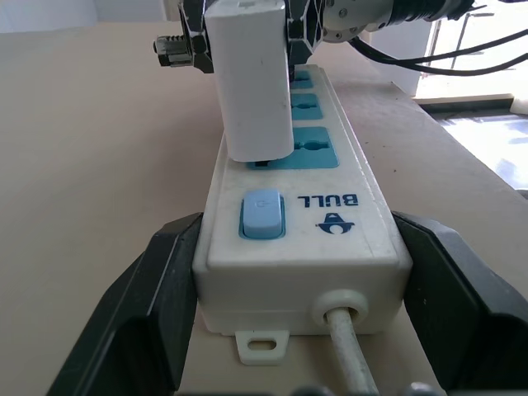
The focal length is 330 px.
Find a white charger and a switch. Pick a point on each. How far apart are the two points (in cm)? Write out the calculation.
White charger: pixel (252, 78), depth ≈ 8.9 cm
Switch: pixel (261, 213), depth ≈ 9.1 cm
Offset across the image ≈ 3.7 cm
Depth offset = 9.1 - 8.9 = 0.2 cm
Distance = √(offset across the image² + depth offset²) = √(3.7² + 0.2²) = 3.7 cm
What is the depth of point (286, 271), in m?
0.08
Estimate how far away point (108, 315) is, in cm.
6.1
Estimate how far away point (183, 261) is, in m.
0.08
